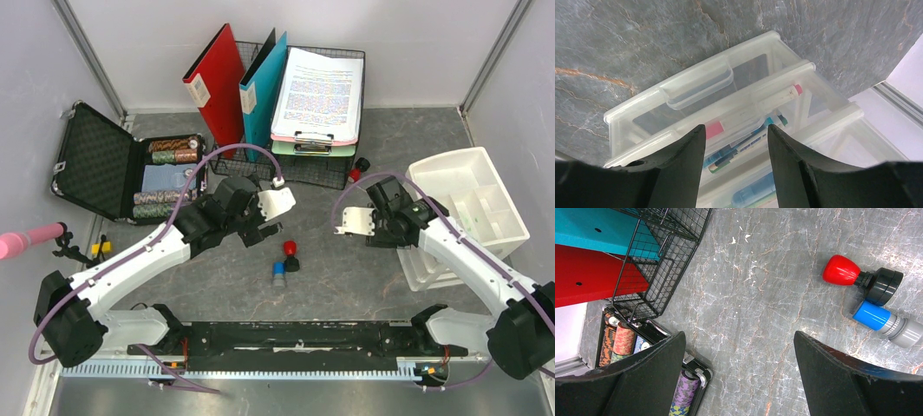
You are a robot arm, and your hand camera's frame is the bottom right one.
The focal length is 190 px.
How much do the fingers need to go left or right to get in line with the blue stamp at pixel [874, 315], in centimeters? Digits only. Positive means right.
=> 15.5
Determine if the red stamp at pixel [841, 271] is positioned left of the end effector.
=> No.
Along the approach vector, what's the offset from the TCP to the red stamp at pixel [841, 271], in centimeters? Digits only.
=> 9.5
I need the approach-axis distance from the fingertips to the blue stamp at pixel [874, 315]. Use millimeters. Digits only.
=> 52
